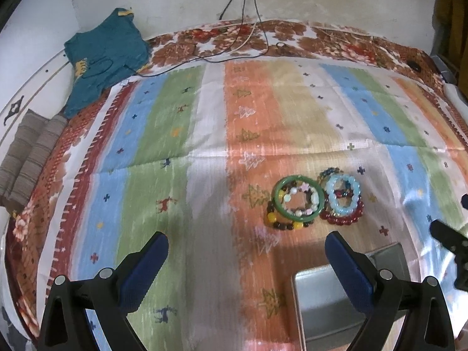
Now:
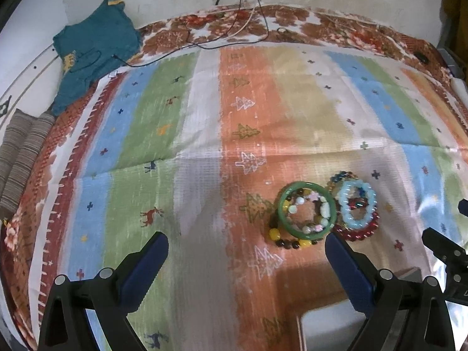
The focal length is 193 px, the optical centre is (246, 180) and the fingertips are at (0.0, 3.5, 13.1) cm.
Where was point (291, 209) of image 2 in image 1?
[285, 198]
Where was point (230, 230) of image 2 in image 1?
[234, 213]
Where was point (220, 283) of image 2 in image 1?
[226, 257]
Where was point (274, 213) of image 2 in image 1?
[271, 200]
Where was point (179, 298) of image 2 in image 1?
[189, 272]
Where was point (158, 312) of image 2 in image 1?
[169, 286]
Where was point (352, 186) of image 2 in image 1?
[339, 179]
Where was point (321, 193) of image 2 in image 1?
[312, 185]
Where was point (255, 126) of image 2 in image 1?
[255, 131]
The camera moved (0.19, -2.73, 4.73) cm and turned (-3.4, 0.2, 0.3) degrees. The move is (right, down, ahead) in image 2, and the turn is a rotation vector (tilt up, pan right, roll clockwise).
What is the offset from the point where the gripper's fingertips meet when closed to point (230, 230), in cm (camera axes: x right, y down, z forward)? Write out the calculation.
In image 1: (234, 213)
Lens distortion: small
Without the rotation = (234, 213) rotated by (3.4, -0.2, -0.3) degrees = (234, 201)
Shift in y = 201 - 230 = -29 px
Pixels from centre = 201 - 180 = 21 px
Depth = (focal length * move down - pixels from centre * move ahead) / shift = (193 * (-2.73) - 21 * 4.73) / (-29) = (-526.89 - 99.33) / (-29) = -626.22 / (-29) = 21.6 cm
Right of the camera ~ -1.9 cm
Down from the camera ~ 5.7 cm
From the fingertips = (right, down, depth) - fingertips = (-1.9, 5.7, 21.6) - (0.0, 3.5, 13.1) = (-1.9, 2.2, 8.5) cm
Between the fingers? no
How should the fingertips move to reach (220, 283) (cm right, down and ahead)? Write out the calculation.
In image 1: (226, 257)
Lens distortion: too large to triangulate
Depth by eye ~ 18.5 cm
Right of the camera ~ -2.8 cm
Down from the camera ~ 11.1 cm
From the fingertips = (right, down, depth) - fingertips = (-2.8, 11.1, 18.5) - (0.0, 3.5, 13.1) = (-2.8, 7.6, 5.4) cm
Between the fingers? no
